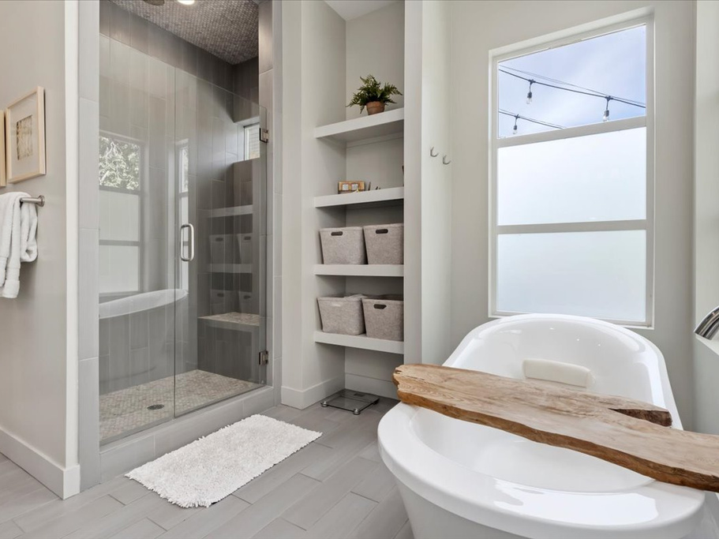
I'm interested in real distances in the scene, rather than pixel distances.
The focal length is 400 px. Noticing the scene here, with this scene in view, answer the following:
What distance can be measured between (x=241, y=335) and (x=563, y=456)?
1.78 metres

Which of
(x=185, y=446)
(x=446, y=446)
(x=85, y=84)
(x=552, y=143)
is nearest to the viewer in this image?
(x=446, y=446)

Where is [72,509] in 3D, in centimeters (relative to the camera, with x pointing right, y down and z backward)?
(-108, 90, -148)

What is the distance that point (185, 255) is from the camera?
6.81 feet

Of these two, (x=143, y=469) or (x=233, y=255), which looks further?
(x=233, y=255)

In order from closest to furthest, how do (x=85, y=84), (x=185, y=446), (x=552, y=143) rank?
(x=85, y=84) → (x=185, y=446) → (x=552, y=143)

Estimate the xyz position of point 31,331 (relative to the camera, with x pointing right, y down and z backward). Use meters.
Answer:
(-1.45, 0.28, -1.73)

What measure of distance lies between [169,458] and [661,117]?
2.90 metres

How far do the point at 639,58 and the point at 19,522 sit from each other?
135 inches

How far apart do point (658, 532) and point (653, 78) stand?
7.23 ft

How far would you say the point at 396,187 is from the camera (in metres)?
2.52

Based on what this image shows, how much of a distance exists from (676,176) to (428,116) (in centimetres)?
126

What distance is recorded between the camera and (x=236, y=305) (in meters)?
2.39

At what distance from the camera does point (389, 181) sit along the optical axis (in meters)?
2.72

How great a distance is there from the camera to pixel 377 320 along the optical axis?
2434 millimetres

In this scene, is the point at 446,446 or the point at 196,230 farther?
the point at 196,230

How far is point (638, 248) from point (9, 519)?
2.98m

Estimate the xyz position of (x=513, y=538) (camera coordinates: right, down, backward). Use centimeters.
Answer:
(28, 48, -72)

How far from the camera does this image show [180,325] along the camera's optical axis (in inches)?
81.6

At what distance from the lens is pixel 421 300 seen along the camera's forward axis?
2.20 meters

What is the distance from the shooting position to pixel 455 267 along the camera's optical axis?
254 cm

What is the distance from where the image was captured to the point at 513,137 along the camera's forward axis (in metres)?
2.41
